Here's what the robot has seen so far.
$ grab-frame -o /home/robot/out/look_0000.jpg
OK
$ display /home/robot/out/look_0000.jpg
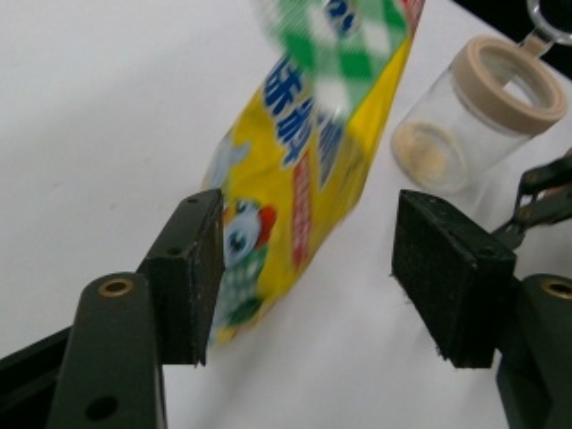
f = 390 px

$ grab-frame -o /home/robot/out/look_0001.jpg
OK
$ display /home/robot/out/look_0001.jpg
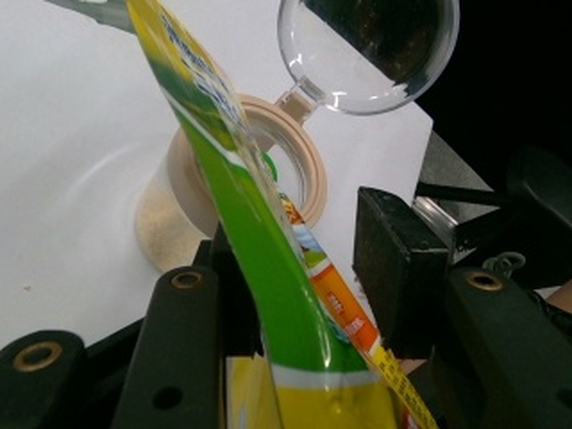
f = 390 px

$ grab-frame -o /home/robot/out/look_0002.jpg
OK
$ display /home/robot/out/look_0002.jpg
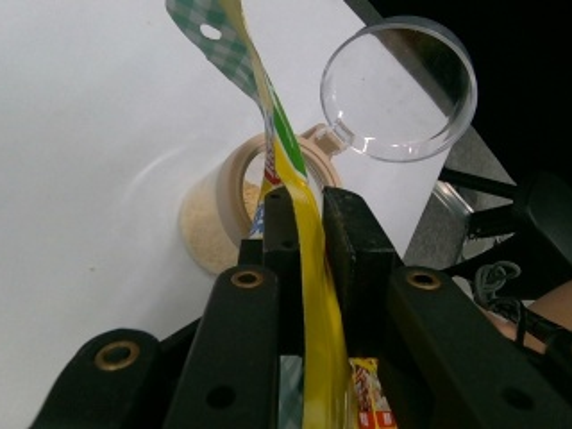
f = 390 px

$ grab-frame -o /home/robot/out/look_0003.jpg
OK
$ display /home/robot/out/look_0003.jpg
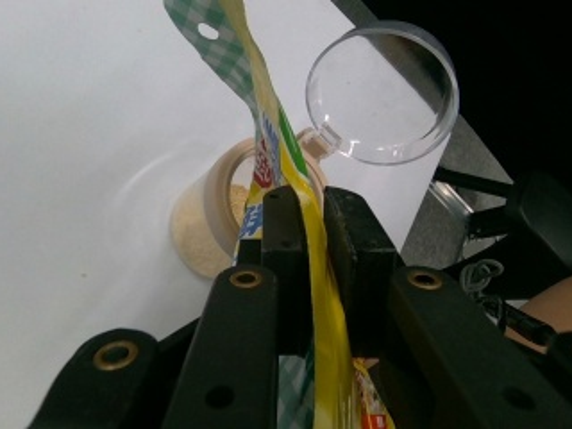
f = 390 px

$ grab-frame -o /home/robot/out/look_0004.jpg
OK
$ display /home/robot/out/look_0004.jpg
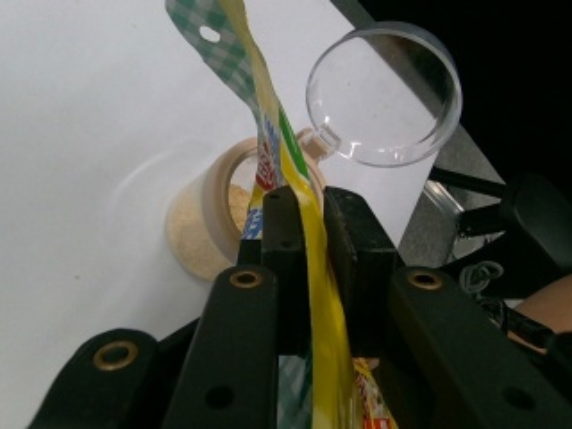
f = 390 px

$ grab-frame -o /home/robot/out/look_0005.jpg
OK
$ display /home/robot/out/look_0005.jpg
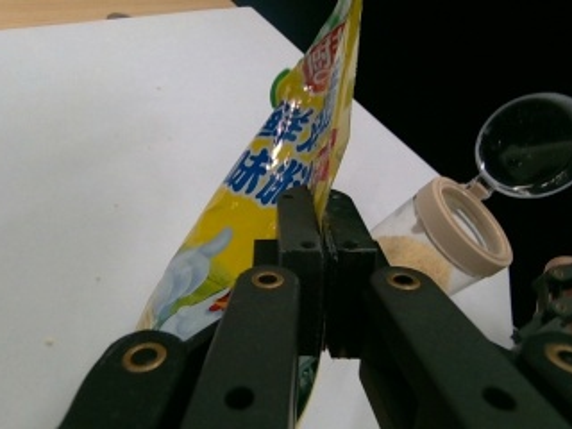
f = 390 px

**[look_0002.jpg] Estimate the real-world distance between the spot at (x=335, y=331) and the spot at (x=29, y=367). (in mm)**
about 221 mm

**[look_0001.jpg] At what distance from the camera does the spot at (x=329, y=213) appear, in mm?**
about 327 mm

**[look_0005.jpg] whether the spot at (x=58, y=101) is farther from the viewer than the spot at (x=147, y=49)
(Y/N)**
N

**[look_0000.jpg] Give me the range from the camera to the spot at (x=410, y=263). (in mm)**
about 99 mm

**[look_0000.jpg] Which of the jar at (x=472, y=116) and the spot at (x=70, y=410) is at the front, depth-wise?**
the spot at (x=70, y=410)

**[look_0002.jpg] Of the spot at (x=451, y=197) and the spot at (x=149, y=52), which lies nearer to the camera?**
the spot at (x=149, y=52)

